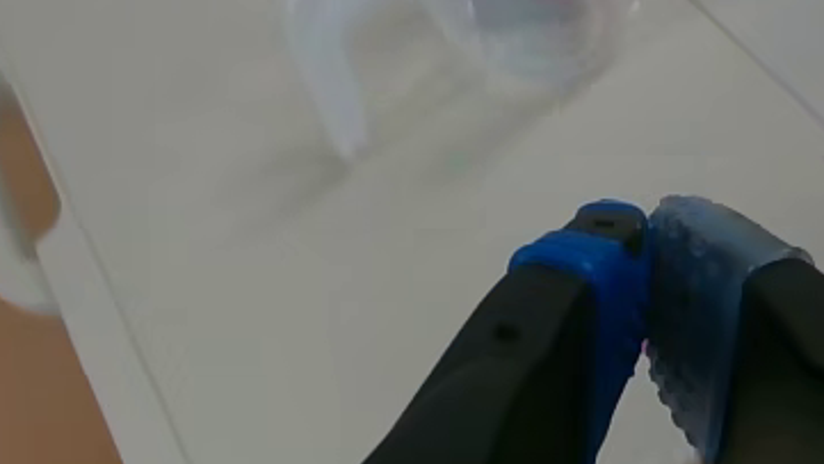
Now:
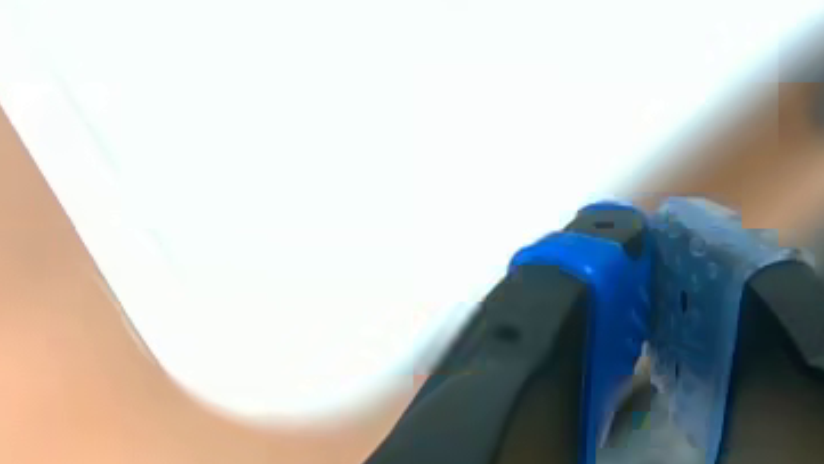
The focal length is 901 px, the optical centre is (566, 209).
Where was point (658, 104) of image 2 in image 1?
hidden
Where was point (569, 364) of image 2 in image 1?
on the gripper
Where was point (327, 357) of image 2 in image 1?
out of view
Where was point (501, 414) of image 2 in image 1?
on the gripper
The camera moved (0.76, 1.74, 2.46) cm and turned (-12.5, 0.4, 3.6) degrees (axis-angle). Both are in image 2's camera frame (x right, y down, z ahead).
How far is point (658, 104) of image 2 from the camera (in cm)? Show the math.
Match in image 1: hidden, so can't triangulate
Depth ~ 27.3 cm
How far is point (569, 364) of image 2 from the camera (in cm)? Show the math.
Match in image 1: it moves with the camera, so can't triangulate
Depth ~ 10.0 cm
